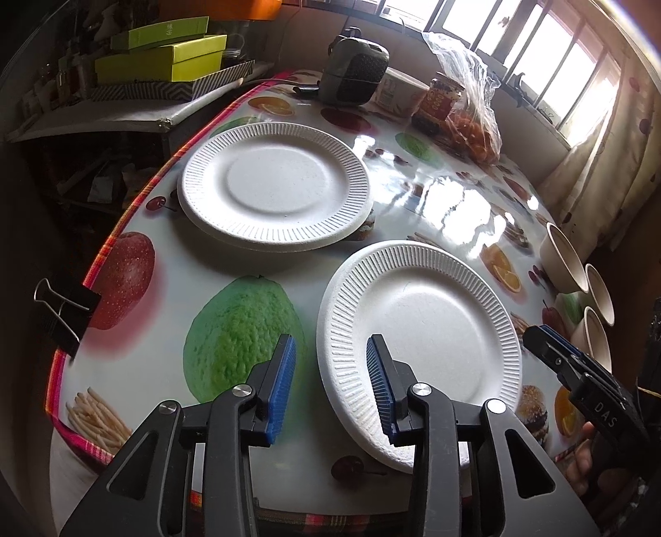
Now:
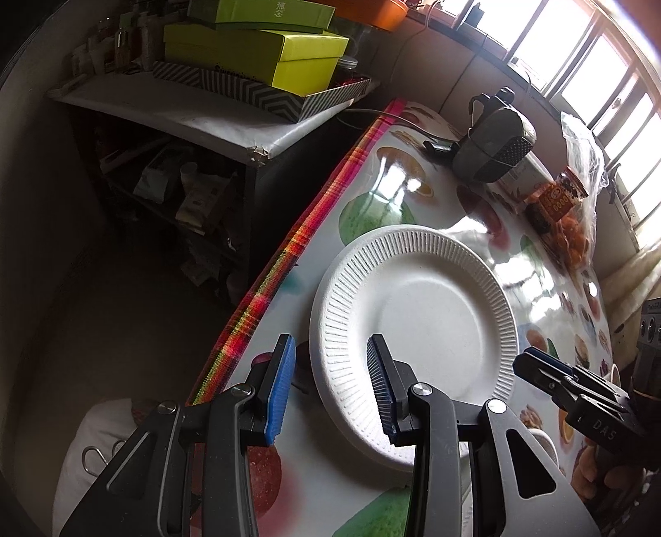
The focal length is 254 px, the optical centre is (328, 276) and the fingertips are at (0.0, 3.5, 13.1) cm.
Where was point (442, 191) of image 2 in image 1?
[305, 112]
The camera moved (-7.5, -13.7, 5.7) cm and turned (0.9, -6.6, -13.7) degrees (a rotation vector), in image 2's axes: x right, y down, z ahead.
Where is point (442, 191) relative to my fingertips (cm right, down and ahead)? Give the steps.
In image 1: (305, 112)
Lens distortion: too large to triangulate
Estimated depth ≈ 26.6 cm
Right of the camera ≈ 13.4 cm
Down from the camera ≈ -10.0 cm
From the fingertips = (right, down, depth) − fingertips = (13.4, -10.0, 26.6) − (0.0, 3.5, 13.1) = (13.4, -13.5, 13.5) cm
Would the fingertips close on that exact spot? no
